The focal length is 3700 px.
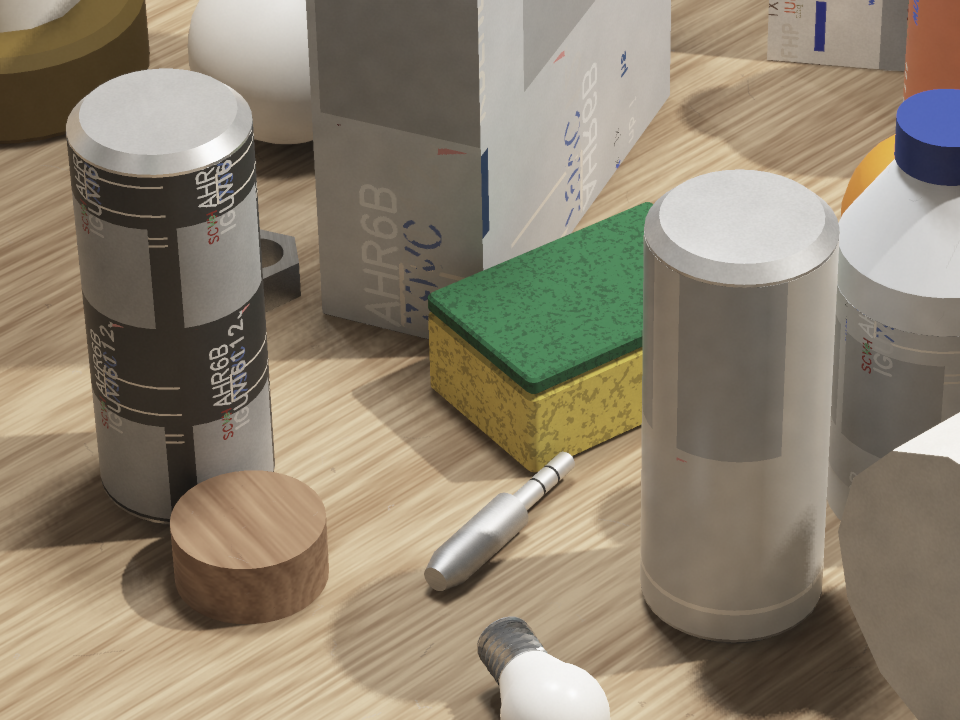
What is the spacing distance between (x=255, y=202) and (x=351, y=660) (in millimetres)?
134

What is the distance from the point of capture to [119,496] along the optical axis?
1.11 m

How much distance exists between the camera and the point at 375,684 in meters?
1.05

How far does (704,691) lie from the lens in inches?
41.32

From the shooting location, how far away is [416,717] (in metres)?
1.04

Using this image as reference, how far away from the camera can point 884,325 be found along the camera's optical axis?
1.05m

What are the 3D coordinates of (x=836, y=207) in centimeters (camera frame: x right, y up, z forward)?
(12.0, 5.1, 124.2)

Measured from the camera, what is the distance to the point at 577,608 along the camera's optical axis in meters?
1.08

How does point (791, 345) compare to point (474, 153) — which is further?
point (474, 153)

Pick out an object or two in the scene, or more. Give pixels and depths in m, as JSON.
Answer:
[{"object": "cylinder", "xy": [249, 547], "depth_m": 1.072}, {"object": "sponge", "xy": [548, 342], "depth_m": 1.122}]

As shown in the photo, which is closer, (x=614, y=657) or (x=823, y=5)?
(x=614, y=657)

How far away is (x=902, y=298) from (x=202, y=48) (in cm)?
30.6

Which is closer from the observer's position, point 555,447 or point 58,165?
point 555,447

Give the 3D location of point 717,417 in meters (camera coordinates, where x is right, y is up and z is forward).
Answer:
(0.065, -0.016, 1.013)

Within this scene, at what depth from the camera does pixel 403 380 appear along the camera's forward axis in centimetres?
116.9

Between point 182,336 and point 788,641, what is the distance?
195 mm

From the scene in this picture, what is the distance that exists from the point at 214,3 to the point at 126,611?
0.833 ft

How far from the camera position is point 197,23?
1.25 meters
